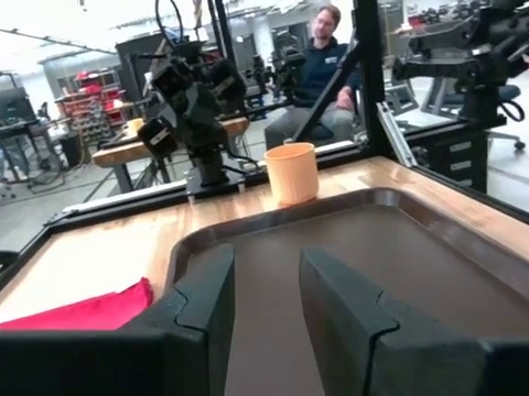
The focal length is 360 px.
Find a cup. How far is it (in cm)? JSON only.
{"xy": [292, 165], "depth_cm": 59.0}
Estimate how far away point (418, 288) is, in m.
0.352
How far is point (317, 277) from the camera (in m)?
0.085
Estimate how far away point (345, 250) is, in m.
0.449
